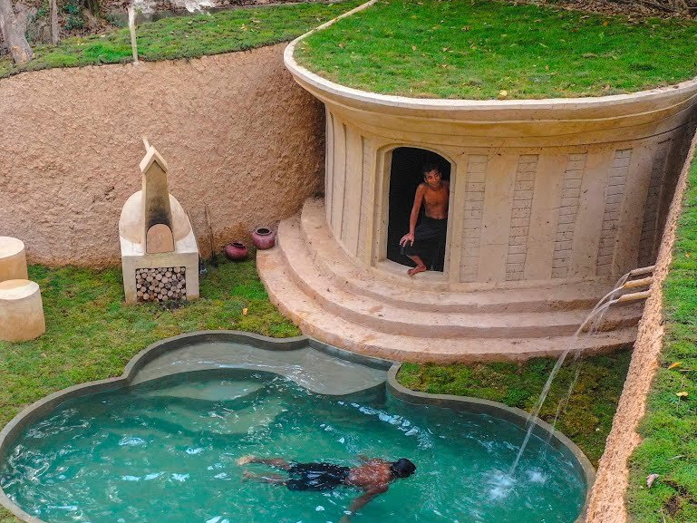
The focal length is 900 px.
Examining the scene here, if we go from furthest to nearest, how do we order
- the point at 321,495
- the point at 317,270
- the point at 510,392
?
1. the point at 317,270
2. the point at 510,392
3. the point at 321,495

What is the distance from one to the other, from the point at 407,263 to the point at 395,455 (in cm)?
363

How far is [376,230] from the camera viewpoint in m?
11.2

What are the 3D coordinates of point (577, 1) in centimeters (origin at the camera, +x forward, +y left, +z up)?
(1611, -404, 459)

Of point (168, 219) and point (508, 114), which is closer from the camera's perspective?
point (508, 114)

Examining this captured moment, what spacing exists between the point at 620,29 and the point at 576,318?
14.5 feet

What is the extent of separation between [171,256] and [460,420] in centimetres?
421

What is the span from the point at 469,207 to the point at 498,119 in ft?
4.13

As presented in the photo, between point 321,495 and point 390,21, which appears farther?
point 390,21

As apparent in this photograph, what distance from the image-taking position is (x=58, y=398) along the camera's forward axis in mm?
9664

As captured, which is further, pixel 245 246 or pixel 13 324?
pixel 245 246

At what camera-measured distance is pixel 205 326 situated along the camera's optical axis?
1120 centimetres

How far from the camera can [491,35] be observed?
12446 mm

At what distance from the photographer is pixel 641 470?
552cm

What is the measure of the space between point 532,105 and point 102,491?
5.78 m

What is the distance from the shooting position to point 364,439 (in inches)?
366

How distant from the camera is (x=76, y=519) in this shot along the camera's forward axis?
8.04 m

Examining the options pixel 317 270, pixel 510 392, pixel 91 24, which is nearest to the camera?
pixel 510 392

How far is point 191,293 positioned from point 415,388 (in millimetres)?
3412

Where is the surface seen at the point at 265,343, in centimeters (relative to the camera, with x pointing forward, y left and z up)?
(1093, 102, -101)

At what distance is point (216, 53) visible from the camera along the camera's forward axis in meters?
12.3

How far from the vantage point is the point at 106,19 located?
1771 centimetres

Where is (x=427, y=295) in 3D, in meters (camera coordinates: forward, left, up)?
(10.91, -0.95, -0.42)
